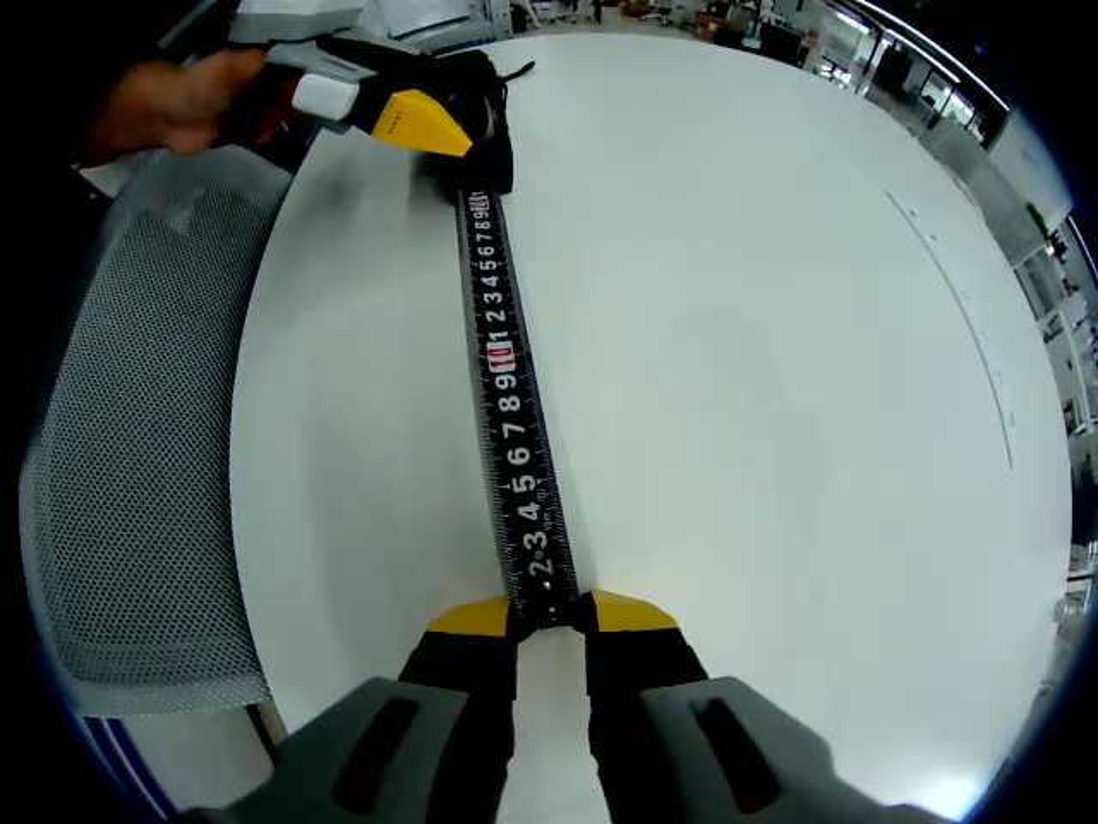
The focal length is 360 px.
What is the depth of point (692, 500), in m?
0.131
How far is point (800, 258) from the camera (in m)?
0.160
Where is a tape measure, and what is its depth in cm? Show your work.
Pixel: (524, 496)
Edges: (480, 414), (539, 402)
Size in pixels = √((539 − 480)² + (414 − 402)²) = 60 px
True size ≈ 2.2 cm
Depth = focal length × true size ÷ size in pixels = 360 × 2.2 ÷ 60 = 13.2 cm
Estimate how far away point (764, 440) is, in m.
0.135
